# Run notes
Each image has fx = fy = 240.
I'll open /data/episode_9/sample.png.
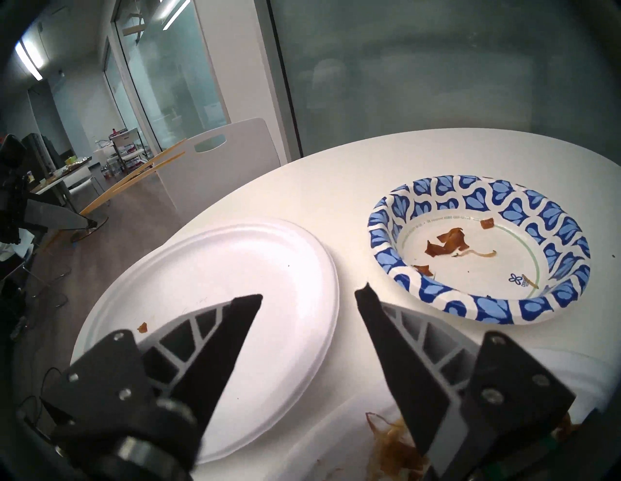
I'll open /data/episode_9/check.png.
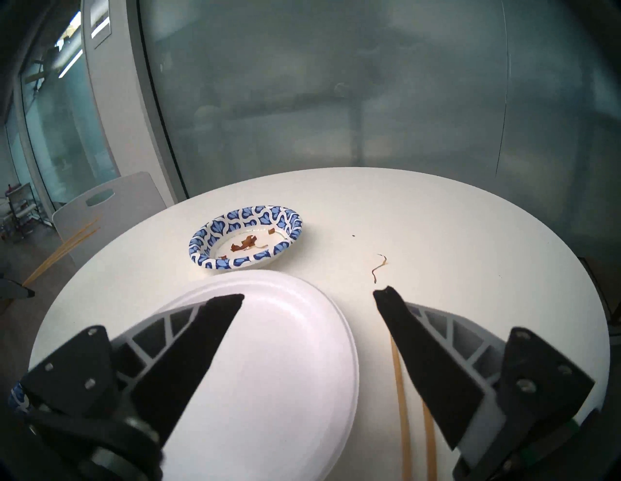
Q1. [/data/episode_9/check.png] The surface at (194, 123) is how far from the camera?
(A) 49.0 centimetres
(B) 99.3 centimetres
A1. B

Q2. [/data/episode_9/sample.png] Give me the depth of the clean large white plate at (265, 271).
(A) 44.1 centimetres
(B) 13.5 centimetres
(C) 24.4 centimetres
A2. C

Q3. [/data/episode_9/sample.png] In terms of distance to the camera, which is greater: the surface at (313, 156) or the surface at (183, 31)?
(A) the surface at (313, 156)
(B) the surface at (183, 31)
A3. B

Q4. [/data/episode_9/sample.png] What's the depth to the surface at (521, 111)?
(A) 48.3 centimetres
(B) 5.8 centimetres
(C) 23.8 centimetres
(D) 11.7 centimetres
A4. A

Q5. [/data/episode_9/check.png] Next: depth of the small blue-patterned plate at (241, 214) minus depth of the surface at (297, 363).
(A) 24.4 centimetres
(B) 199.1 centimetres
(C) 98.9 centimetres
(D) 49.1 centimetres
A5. A

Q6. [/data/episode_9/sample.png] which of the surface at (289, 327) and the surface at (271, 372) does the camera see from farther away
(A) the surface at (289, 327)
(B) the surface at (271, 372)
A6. A

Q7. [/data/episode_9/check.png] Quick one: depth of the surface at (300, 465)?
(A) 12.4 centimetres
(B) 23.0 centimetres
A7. A

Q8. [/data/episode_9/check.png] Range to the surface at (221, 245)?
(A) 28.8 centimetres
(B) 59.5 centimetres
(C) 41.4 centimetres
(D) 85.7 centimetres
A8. C

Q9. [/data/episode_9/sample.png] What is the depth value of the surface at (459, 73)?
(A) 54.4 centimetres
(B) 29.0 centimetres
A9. A

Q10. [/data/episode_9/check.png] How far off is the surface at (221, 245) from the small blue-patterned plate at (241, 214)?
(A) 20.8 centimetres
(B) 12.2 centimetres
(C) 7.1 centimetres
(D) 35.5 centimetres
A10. C

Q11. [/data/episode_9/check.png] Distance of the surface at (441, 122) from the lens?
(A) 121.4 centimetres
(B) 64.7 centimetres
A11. B

